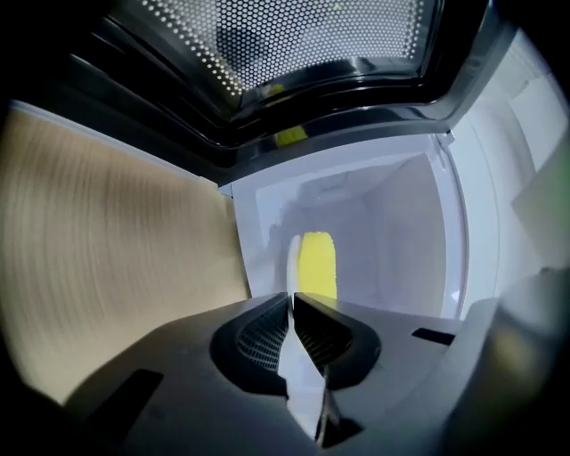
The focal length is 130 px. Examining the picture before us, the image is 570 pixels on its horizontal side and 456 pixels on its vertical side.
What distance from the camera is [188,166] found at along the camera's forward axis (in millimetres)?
83

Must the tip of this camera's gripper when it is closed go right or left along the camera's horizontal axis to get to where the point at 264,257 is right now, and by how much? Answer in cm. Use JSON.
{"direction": "left", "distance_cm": 3.1}

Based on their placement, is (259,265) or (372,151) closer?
(372,151)

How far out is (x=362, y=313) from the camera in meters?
0.066

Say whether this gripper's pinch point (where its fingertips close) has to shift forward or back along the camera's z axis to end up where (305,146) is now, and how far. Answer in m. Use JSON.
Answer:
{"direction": "back", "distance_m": 0.021}

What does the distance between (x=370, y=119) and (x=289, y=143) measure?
0.185 feet

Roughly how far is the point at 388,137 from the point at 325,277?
13.3 centimetres

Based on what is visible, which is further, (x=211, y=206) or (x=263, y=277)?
(x=263, y=277)

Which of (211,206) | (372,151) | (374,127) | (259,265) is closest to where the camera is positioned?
(374,127)

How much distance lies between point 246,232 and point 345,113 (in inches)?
5.14

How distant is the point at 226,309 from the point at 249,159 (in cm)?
10.6

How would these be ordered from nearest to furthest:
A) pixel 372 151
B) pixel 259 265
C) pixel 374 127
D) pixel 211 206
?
pixel 374 127, pixel 372 151, pixel 211 206, pixel 259 265

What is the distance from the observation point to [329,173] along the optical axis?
113mm

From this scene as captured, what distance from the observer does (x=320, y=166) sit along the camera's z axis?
0.105m

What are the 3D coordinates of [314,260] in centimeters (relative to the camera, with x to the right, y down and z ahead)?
(2.7, 3.2, 12.5)

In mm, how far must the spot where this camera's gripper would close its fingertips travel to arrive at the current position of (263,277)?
48

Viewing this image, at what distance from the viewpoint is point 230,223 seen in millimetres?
133

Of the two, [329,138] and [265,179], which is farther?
[265,179]

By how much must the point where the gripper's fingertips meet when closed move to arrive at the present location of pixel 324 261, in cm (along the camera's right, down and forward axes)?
(2.9, -2.0, 1.6)

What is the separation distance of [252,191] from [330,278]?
116mm

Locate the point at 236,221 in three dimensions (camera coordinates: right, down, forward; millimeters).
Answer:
(-54, -6, 139)

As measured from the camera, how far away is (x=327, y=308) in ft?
0.239

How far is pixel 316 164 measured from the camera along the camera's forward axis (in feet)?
0.338

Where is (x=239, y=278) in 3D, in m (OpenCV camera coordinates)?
(-0.051, 0.055, 0.134)

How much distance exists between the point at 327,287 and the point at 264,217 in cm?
9.5

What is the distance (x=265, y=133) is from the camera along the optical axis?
2.94 inches

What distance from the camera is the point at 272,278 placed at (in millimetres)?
147
